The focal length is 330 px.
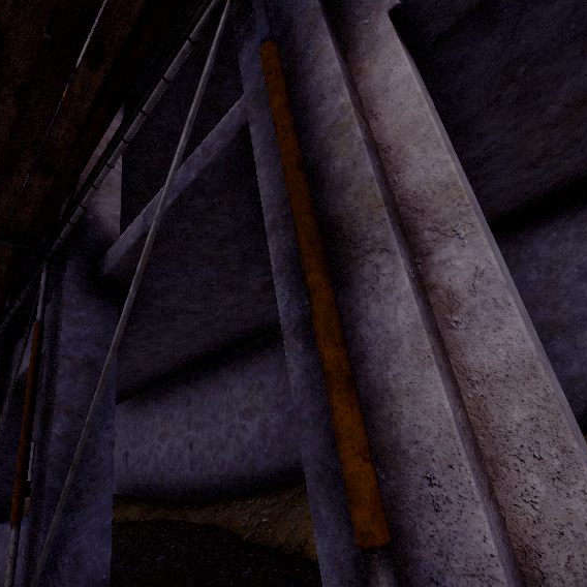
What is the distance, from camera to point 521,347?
978mm

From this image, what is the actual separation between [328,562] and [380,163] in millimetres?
1537

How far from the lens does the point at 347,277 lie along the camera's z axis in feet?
4.20

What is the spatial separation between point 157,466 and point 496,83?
37.1 ft

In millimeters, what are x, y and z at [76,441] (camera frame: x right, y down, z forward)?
(-2325, 1601, 3558)

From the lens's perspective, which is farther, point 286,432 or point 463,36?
point 286,432

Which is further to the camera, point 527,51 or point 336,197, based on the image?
point 527,51

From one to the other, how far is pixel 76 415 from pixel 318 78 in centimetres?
401

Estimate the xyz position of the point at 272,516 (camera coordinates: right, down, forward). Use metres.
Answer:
(-0.33, 3.50, 5.06)

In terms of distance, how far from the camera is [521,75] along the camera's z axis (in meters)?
2.57

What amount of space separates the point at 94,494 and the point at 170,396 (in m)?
6.78

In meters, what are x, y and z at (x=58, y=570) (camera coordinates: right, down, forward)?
(-2.20, 2.60, 3.05)

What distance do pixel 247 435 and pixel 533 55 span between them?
7.56 metres

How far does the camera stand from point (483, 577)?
2.65ft

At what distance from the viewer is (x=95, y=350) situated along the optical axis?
4.06 m

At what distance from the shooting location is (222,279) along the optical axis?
4.79 m

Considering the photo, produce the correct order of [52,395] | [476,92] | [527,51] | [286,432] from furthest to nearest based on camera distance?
[286,432]
[52,395]
[476,92]
[527,51]

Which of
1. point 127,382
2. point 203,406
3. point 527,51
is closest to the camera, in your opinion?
point 527,51

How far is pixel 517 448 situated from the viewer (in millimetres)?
934

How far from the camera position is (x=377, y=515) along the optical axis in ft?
2.76

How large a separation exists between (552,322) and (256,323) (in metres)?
4.84

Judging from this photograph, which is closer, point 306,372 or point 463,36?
point 306,372

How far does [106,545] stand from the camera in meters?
3.38
